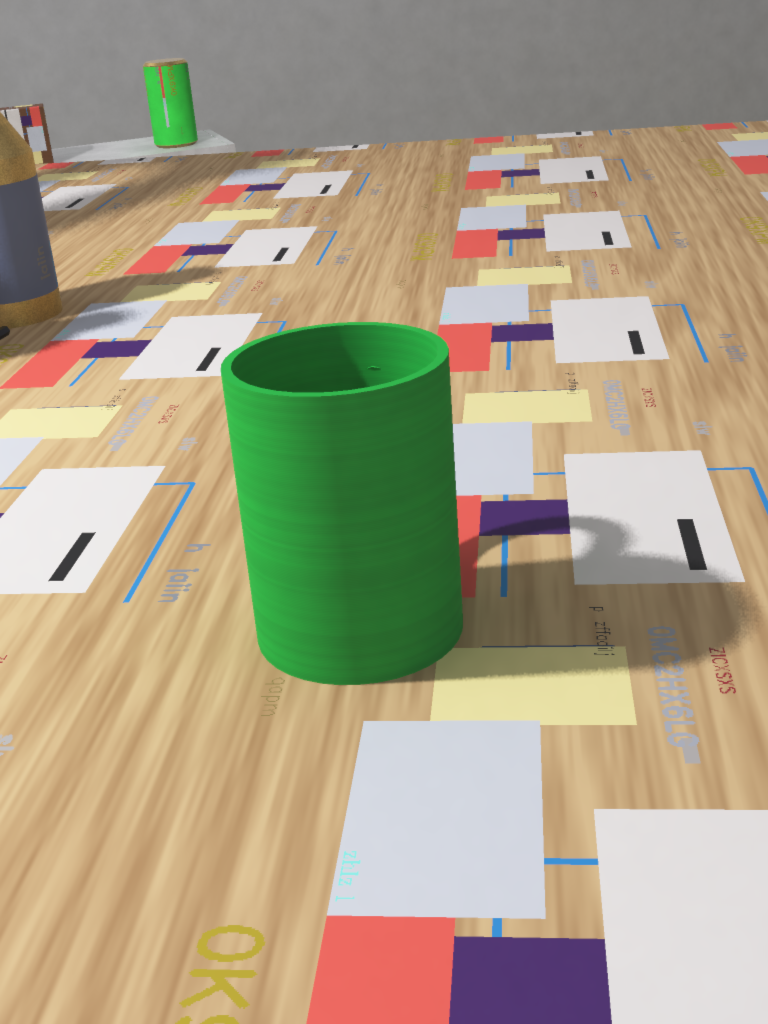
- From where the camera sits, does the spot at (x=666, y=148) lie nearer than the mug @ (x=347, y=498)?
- Nope.
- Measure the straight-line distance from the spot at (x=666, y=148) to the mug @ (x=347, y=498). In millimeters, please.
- 881 millimeters.
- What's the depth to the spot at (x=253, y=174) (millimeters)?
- 1147 millimeters.
